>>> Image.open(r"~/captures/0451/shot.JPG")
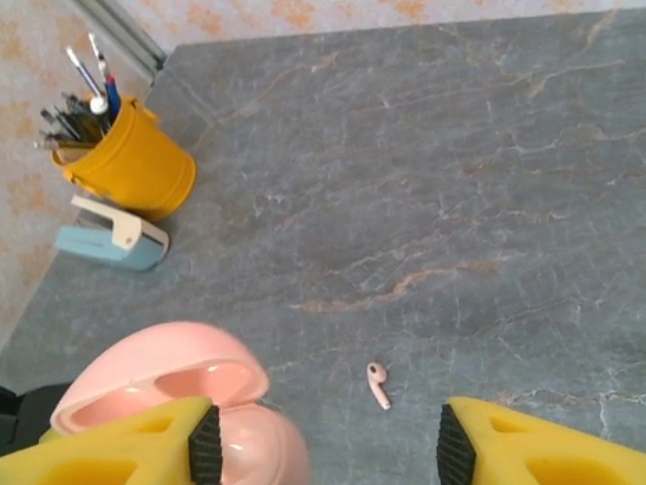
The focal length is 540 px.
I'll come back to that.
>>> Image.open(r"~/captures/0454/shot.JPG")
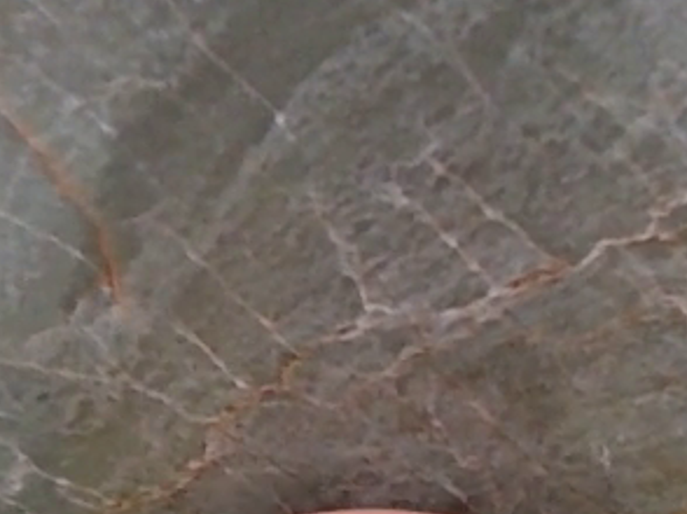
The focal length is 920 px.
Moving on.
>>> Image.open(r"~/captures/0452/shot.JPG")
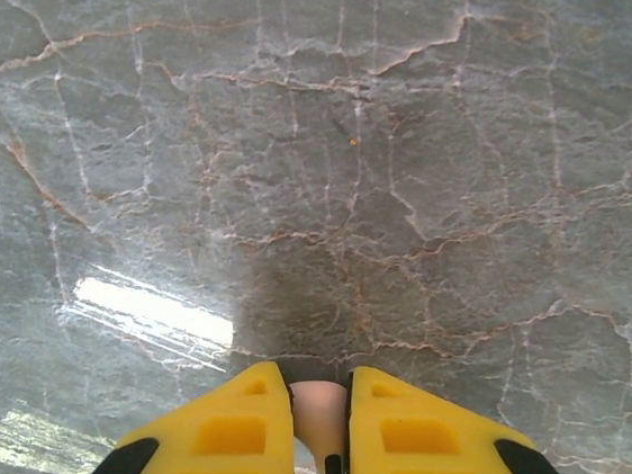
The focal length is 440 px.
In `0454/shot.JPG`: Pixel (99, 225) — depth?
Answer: 74mm or so.
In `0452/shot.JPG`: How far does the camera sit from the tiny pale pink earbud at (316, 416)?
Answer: About 92mm from the camera.
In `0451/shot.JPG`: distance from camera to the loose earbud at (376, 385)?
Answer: I'd estimate 391mm.
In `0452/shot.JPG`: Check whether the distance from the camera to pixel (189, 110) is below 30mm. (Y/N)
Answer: N
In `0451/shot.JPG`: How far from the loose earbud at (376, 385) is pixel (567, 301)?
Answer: Roughly 143mm in a straight line.
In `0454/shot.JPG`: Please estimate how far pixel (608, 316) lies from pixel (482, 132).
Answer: The distance is about 19mm.
